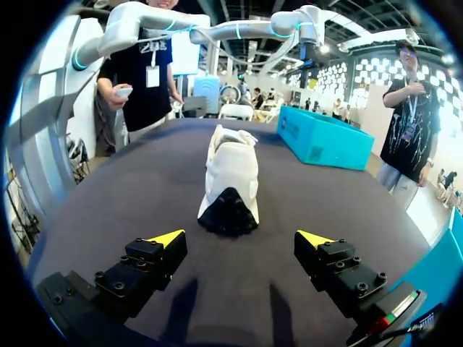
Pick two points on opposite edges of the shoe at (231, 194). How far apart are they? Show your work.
Physical size ≈ 16.3 cm
Endpoints: (225, 235), (242, 130)
Size in the image = √((242 - 225)² + (235 - 130)²) = 106 px
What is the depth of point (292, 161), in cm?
44.3
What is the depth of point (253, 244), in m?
0.19
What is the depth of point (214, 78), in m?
2.59
